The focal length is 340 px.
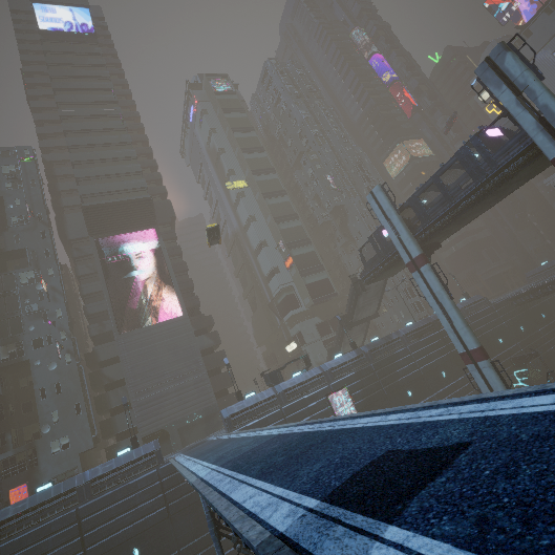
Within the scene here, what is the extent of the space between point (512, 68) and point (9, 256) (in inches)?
2260

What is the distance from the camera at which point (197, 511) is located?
28874 mm

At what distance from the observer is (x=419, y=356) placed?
41.9 metres

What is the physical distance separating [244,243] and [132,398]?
40071 mm

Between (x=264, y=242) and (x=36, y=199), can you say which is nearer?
(x=36, y=199)

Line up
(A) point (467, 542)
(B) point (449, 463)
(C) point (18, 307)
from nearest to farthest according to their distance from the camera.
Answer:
(A) point (467, 542) → (B) point (449, 463) → (C) point (18, 307)

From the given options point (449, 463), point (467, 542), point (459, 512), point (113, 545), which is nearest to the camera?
point (467, 542)

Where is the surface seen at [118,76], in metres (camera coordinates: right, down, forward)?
(-31.81, -40.34, 65.17)

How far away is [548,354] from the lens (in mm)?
48969

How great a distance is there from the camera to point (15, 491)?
35131 millimetres

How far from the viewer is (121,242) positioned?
64.6 meters

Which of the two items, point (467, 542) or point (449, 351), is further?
point (449, 351)

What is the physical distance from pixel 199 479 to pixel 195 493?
20.9m

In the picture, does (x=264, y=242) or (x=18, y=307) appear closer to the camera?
(x=18, y=307)

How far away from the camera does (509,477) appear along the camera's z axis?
349cm

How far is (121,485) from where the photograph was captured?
92.4ft

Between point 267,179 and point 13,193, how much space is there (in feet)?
139

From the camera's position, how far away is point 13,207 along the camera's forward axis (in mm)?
46513

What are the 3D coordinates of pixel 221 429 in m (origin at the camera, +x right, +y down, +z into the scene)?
(-6.65, 18.15, 41.30)

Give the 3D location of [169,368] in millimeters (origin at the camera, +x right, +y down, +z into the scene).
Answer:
(-13572, 11375, 42911)

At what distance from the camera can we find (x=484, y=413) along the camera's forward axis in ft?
18.5

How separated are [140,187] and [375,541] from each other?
173 feet

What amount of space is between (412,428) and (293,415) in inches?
1167
